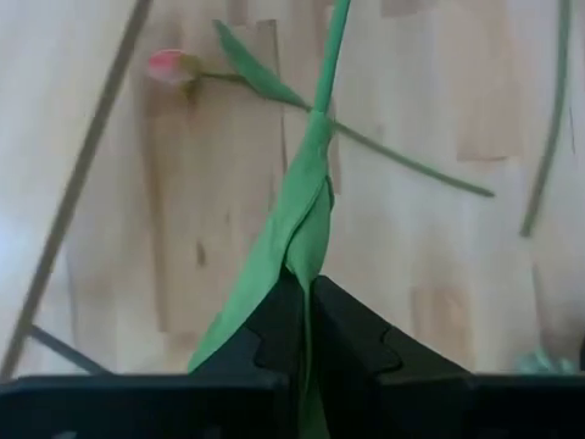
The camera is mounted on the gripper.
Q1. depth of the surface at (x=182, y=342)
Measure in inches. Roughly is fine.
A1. Looks like 14 in.

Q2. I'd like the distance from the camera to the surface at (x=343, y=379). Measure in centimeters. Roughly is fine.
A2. 7 cm.

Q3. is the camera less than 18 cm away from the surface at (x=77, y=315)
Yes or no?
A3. no

